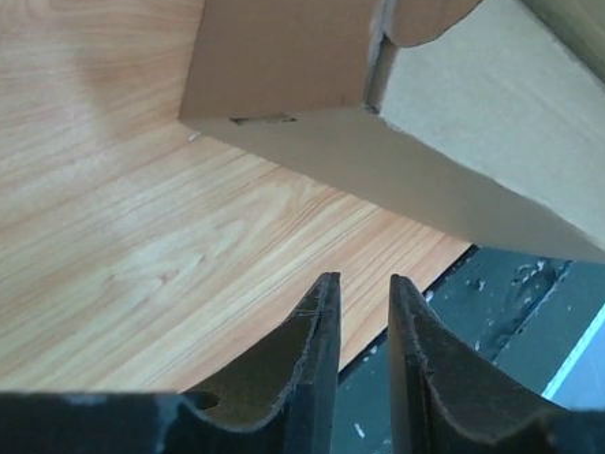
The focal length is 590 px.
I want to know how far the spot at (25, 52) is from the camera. It's 0.17m away.
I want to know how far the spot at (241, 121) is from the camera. It's 0.17m away.
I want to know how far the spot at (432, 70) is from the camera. It's 0.14m away.
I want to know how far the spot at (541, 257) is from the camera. It's 0.35m away.
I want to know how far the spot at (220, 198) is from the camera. It's 0.22m away.
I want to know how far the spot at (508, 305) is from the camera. It's 0.33m away.
